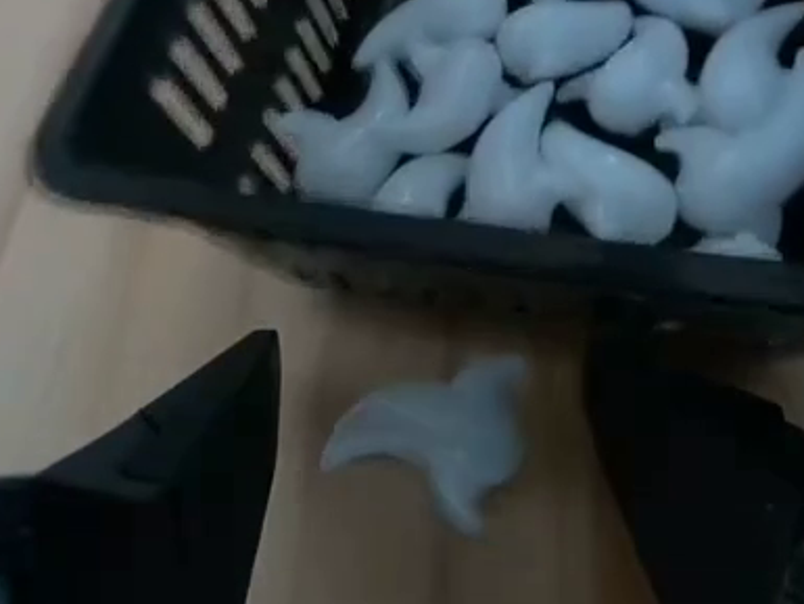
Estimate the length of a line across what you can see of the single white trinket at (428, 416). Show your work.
True size: about 2.6 cm
Opposite edges: (372, 391), (521, 458)
Size in the image = sqrt((521 - 372)^2 + (458 - 391)^2) = 163 px
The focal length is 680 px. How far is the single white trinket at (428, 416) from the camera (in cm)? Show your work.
Distance from the camera = focal length * true size / size in the image = 680 * 2.6 / 163 = 10.8 cm
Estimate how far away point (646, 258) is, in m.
0.065
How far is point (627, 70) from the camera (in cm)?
11.8
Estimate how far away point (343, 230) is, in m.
0.069
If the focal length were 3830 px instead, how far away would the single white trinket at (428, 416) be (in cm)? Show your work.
Distance from the camera = focal length * true size / size in the image = 3830 * 2.6 / 163 = 61.1 cm
